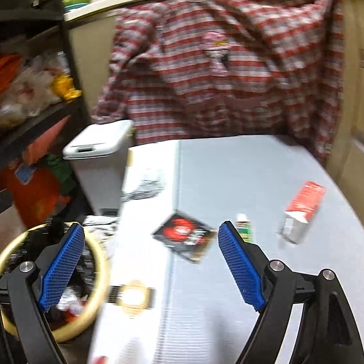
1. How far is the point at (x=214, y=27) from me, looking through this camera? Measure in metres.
around 0.482 metres
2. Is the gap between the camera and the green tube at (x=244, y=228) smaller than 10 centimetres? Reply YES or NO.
NO
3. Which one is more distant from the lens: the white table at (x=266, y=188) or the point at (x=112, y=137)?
the point at (x=112, y=137)
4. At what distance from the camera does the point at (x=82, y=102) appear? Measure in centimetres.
around 67.5 centimetres
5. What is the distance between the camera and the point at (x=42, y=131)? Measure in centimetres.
around 46.9 centimetres
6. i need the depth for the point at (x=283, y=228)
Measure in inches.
around 12.5 inches
